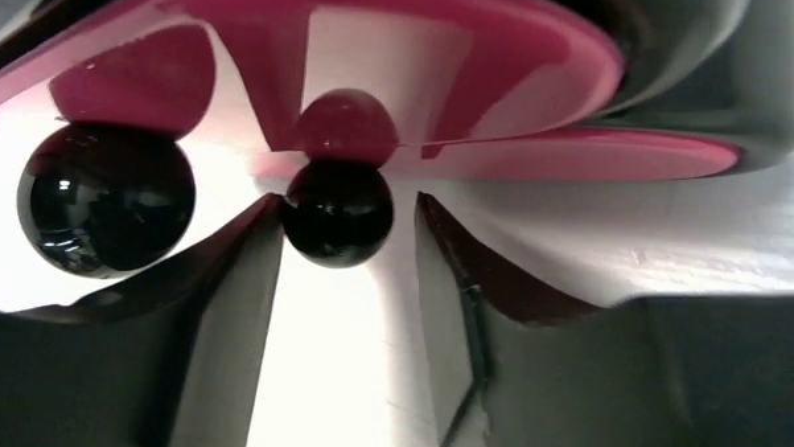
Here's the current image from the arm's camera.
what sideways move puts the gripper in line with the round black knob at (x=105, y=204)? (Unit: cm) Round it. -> Close to 4cm left.
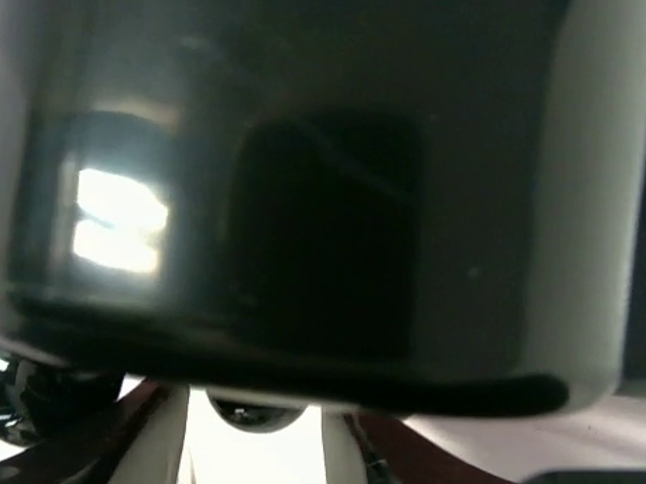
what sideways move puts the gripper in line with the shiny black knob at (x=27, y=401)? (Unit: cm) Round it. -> Close to 4cm left.
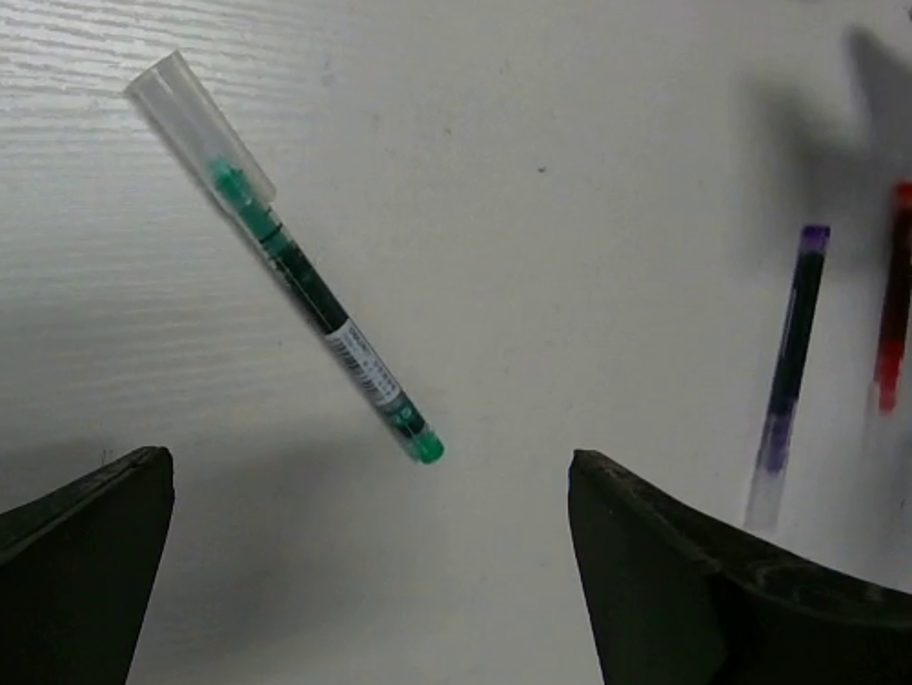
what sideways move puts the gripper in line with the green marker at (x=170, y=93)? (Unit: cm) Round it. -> Close to 5cm left.
